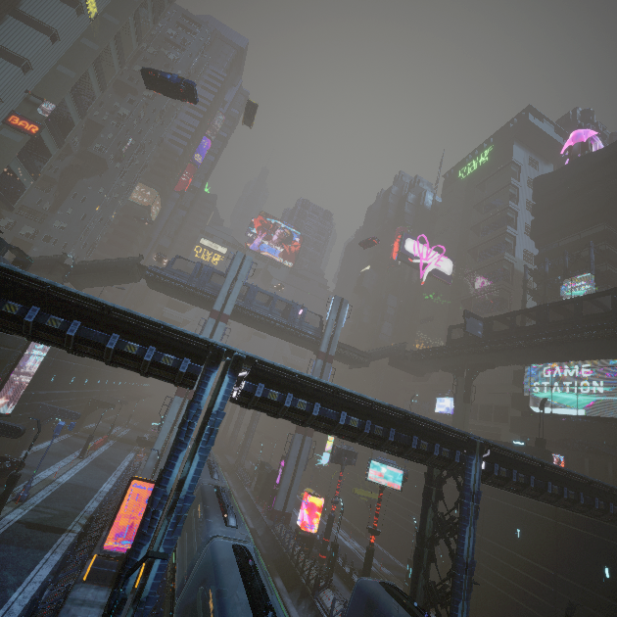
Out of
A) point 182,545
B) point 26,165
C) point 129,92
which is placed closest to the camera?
point 182,545

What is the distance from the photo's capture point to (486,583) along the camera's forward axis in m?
25.3

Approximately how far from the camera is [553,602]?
21.2 metres

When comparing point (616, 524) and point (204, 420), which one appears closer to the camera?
point (204, 420)

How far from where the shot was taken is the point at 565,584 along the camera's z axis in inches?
826

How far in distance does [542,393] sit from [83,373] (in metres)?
56.1

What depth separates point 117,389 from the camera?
211ft

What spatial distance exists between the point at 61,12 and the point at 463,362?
68.6m

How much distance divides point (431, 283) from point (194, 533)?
69.8 meters

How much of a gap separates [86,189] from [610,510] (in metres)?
75.5

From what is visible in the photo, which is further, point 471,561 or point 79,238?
point 79,238

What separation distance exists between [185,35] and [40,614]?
9472cm

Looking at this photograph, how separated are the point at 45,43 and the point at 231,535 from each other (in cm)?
5736

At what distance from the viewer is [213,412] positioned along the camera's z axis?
40.2ft

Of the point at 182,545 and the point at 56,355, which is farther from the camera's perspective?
the point at 56,355

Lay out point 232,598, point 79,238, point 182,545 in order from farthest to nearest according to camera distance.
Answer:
point 79,238, point 182,545, point 232,598

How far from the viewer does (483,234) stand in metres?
65.1

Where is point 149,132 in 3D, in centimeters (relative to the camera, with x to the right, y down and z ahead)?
(-3241, -3573, 6342)

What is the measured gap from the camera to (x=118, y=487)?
28955 mm

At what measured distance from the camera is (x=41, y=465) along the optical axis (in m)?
28.8

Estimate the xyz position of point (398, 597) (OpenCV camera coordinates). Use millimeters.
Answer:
(3592, 11627, 12667)

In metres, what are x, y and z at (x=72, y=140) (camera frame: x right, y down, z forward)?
(-41.11, -29.27, 54.34)

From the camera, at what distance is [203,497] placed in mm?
20516
